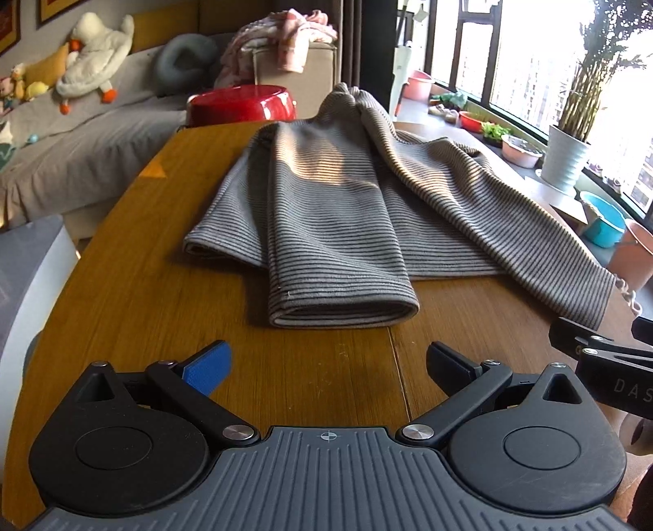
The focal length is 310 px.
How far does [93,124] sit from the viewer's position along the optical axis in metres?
0.923

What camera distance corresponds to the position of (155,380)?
3.15 inches

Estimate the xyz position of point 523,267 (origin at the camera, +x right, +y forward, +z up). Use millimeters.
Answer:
(160, 214, 2)

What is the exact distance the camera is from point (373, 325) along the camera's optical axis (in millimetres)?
185

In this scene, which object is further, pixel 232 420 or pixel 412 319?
pixel 412 319

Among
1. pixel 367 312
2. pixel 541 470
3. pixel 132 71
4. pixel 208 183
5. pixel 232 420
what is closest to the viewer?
pixel 541 470

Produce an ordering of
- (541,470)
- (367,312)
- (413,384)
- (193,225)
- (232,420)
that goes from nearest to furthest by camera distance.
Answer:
(541,470), (232,420), (413,384), (367,312), (193,225)

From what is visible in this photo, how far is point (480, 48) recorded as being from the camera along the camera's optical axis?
7.267 feet

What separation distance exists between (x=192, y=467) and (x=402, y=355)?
14.5 cm

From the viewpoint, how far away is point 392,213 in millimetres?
260

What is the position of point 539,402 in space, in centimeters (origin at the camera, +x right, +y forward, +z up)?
(5.7, 6.2, -3.5)

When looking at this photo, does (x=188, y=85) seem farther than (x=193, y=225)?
Yes

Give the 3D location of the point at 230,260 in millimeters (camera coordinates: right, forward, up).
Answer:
(-74, 226, 8)

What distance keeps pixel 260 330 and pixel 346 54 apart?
108.3 cm

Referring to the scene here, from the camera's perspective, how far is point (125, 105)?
3.586 feet

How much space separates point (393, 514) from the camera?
0.127ft

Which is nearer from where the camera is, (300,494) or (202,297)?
(300,494)

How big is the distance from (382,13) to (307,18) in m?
0.550

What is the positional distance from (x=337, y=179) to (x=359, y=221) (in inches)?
3.12

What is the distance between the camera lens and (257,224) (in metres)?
0.241

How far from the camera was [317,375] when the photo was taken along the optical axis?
0.163m

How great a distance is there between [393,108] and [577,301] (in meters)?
1.815

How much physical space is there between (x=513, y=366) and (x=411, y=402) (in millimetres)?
76
